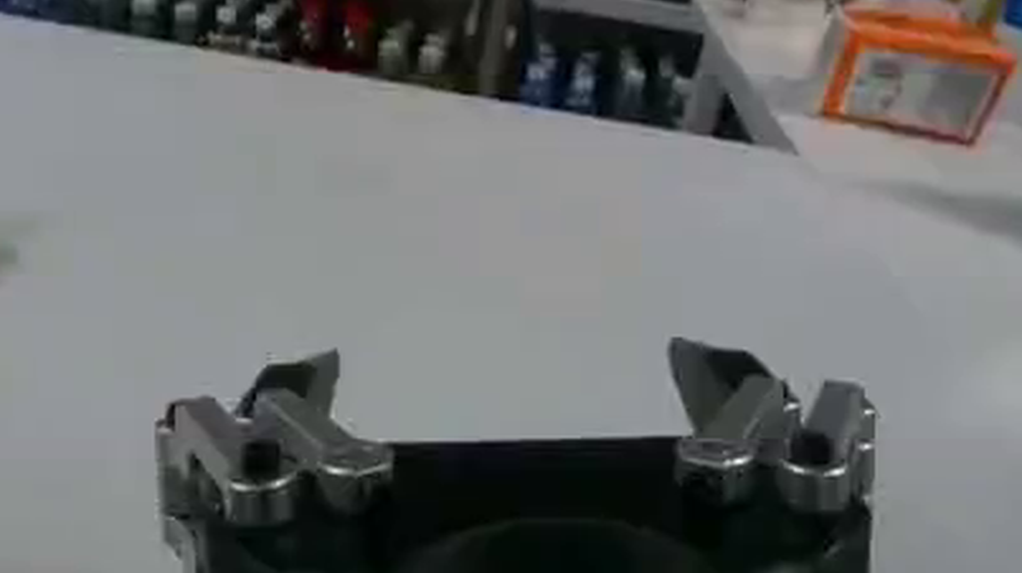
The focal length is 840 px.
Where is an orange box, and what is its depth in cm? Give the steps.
Position in the image: (921, 72)
Edge pixels: (823, 56), (999, 91)
Span in pixels = √((999 − 823)² + (91 − 56)²) = 179 px
Physical span ≈ 15.4 cm
Distance = focal length × physical span / span in pixels = 840 × 15.4 / 179 = 72.3 cm
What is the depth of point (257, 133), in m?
0.544
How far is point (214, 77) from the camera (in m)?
0.613
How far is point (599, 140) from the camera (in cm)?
62.6
